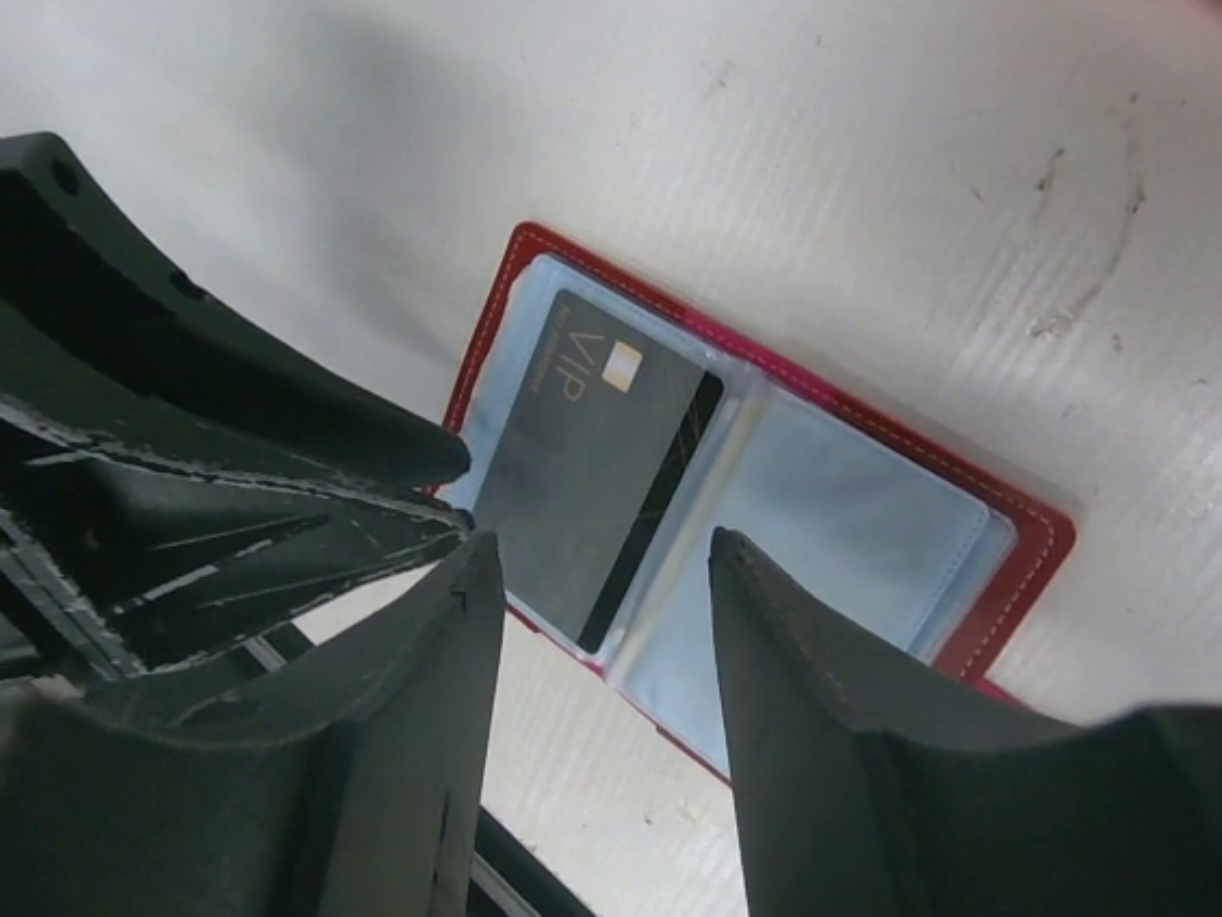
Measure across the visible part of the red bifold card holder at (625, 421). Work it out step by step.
Physical span ≈ 9.8 cm
Edge pixels: (622, 692), (804, 369)
Span in the image = √((804 - 622)² + (692 - 369)²) = 371 px
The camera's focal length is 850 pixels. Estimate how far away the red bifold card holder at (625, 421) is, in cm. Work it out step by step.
Depth = focal length × physical span / span in the image = 850 × 9.8 / 371 = 22.5 cm
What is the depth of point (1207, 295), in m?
0.158
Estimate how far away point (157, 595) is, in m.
0.186
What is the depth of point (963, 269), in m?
0.179
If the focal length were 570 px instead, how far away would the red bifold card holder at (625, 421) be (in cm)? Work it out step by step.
Depth = focal length × physical span / span in the image = 570 × 9.8 / 371 = 15.1 cm
